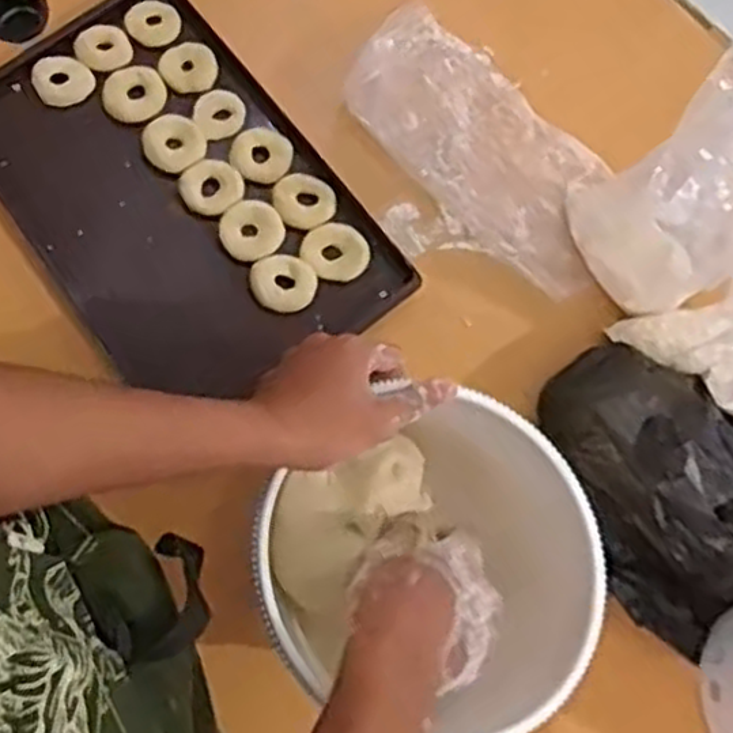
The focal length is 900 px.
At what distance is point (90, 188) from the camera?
28.95 inches

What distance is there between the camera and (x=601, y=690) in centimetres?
76.5

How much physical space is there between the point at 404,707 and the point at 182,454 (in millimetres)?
175

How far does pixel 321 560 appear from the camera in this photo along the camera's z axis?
0.663 meters

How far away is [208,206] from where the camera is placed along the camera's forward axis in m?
0.740

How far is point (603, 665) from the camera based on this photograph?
2.499 ft

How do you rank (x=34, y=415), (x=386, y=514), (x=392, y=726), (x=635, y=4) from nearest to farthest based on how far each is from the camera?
(x=34, y=415) < (x=392, y=726) < (x=386, y=514) < (x=635, y=4)

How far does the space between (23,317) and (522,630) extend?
43.9 centimetres

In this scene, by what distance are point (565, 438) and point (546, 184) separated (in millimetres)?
216

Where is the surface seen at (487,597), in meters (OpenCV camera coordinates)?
(0.064, 0.131, 0.601)

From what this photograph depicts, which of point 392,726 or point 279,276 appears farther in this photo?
point 279,276

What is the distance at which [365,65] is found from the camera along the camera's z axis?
2.555ft

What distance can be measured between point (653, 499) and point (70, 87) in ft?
1.852

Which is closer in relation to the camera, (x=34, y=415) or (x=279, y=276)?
(x=34, y=415)

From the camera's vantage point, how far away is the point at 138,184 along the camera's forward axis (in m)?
0.738

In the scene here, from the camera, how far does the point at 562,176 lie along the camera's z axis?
80.5 centimetres

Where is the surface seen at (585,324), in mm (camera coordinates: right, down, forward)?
(169, -43, 790)

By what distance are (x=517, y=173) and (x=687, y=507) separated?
28.7 cm

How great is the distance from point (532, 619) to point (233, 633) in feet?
0.688

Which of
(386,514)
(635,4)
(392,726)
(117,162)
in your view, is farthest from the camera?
(635,4)

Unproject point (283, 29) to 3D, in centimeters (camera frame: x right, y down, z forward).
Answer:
(-7.5, -31.2, 79.1)

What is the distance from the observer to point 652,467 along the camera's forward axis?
0.699 metres

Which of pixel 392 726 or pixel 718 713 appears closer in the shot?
pixel 392 726
